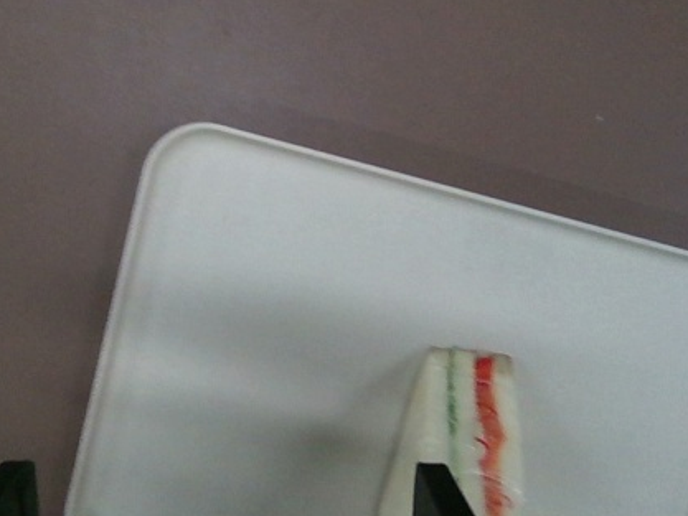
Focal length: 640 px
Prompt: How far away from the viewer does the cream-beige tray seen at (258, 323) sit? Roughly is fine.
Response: Around 0.36 m

